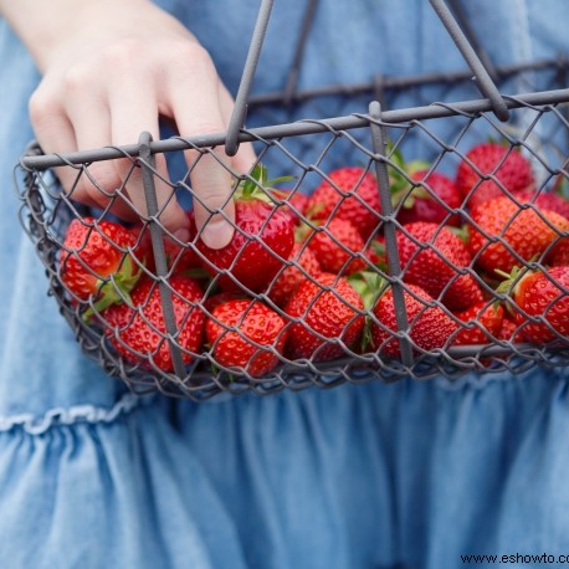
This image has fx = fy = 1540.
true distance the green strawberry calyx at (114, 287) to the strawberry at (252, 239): 2.0 inches
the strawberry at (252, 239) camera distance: 20.3 inches
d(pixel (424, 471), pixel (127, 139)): 8.0 inches
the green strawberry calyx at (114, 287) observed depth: 20.8 inches
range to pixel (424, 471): 24.4 inches
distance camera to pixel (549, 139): 24.2 inches
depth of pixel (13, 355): 23.2 inches
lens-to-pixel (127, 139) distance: 20.5 inches
